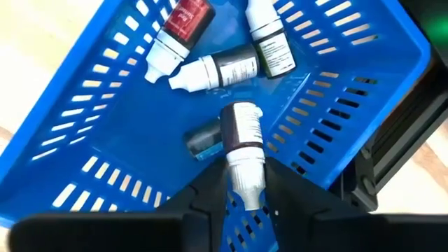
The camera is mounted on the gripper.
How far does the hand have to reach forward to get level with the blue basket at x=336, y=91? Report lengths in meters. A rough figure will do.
About 0.03 meters
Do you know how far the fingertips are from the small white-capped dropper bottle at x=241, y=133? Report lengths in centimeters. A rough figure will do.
About 2 centimeters
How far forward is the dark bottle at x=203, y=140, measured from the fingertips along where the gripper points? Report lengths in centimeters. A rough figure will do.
About 2 centimeters
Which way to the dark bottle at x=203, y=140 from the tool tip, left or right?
Left
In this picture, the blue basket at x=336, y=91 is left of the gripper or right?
Right
